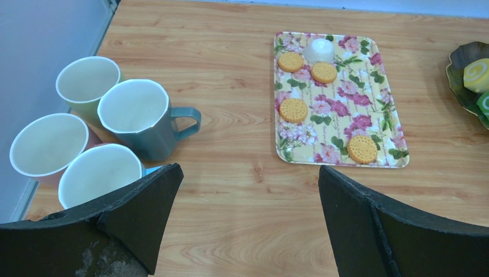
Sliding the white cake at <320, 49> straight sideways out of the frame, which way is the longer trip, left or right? Left
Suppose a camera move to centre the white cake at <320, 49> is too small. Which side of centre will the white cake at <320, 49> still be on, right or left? Right
